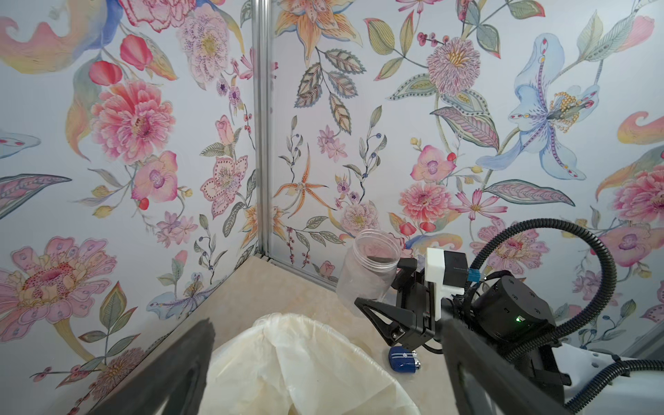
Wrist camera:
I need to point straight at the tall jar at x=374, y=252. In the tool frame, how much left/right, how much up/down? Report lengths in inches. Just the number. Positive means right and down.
(+2.6, +4.9)

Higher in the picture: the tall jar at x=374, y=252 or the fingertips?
the tall jar at x=374, y=252

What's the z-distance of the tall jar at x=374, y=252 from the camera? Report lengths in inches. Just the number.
13.2

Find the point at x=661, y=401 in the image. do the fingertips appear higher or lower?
higher

